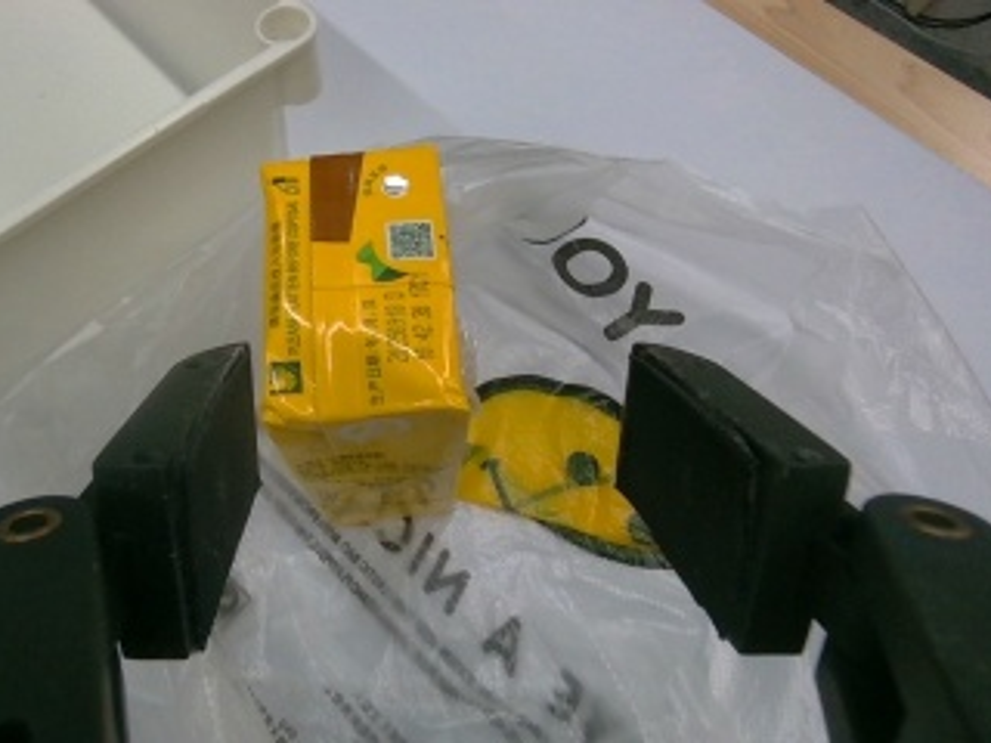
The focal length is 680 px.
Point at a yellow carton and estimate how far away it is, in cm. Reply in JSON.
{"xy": [363, 404], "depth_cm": 12.9}
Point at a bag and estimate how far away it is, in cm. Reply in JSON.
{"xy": [472, 626], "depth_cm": 21.1}
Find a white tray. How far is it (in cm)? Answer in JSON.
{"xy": [4, 147], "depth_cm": 28.6}
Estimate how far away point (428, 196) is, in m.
0.146
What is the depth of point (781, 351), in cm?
23.5
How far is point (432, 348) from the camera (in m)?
0.132
